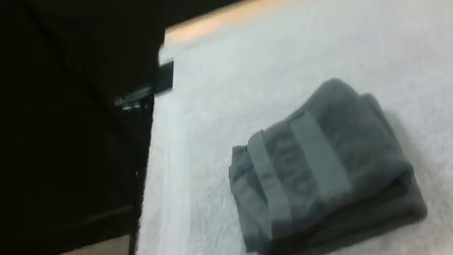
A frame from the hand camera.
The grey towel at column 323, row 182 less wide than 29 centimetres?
yes
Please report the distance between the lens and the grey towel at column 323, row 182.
It's roughly 19.3 inches from the lens.
